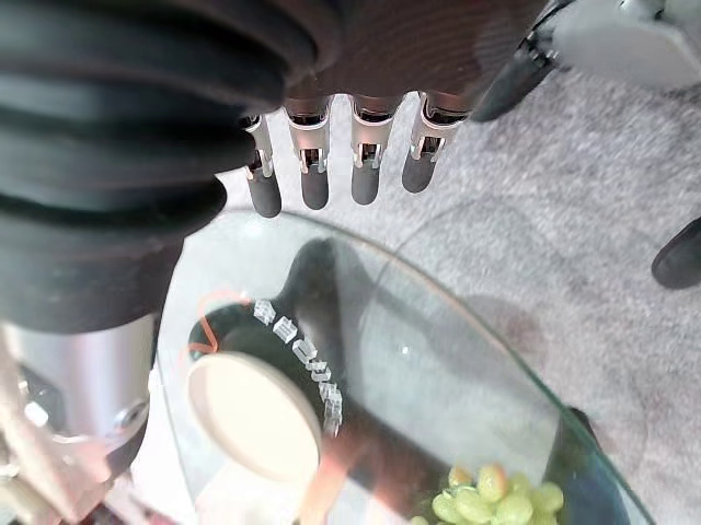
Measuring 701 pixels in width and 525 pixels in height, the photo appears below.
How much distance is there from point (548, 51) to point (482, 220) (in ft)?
0.842

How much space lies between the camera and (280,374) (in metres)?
0.378

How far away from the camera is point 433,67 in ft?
0.223

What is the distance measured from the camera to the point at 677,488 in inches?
26.84

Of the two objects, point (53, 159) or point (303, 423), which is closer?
point (53, 159)

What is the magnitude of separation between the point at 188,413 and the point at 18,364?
0.563 m

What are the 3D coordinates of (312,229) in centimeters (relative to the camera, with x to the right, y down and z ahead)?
(-2.0, -4.5, 29.7)

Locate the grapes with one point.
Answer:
[487, 497]

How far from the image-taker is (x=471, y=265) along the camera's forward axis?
658 mm

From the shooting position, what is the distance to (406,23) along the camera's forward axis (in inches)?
2.21

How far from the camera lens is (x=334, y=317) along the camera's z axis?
1.079 ft

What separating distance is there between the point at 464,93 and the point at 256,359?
0.355 metres

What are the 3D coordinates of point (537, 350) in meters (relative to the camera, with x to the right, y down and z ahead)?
(0.393, 0.134, 0.679)

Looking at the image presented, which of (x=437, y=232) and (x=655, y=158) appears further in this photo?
(x=437, y=232)

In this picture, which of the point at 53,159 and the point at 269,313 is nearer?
the point at 53,159

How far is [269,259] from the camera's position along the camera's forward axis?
0.331 m

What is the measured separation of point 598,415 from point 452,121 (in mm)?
811

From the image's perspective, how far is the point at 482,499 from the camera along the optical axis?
297mm

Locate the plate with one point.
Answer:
(252,410)
